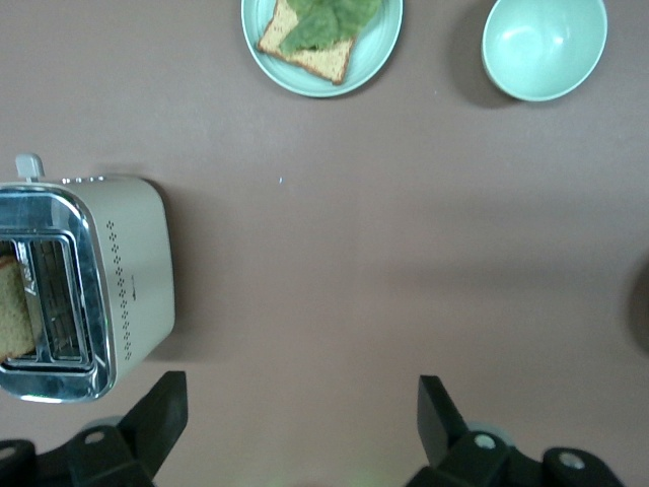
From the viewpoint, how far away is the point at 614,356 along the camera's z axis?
56.9 centimetres

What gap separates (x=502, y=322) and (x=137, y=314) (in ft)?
1.63

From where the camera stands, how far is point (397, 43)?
49.8 cm

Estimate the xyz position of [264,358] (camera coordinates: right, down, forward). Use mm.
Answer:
(-99, 172, 611)

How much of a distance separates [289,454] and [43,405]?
42.5 cm

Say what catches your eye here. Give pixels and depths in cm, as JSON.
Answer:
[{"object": "bread slice", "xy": [13, 323], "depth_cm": 42.2}, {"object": "green bowl", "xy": [544, 47], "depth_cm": 47.6}]

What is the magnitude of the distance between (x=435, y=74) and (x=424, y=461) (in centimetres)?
58.2

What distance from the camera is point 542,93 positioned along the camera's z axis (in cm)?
47.0

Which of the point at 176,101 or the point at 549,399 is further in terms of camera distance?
the point at 549,399

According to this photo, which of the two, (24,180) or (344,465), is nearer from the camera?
(24,180)

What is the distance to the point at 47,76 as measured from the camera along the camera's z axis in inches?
21.10

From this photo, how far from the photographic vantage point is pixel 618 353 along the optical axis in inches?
22.35

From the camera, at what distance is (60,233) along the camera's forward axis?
39.8 centimetres

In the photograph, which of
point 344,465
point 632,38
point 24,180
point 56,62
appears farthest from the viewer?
point 344,465

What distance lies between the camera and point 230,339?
607 mm

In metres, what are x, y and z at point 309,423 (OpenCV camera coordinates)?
(-0.029, 0.283, 0.631)

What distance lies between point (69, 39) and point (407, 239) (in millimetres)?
532

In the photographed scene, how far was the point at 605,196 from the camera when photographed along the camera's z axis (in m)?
0.52
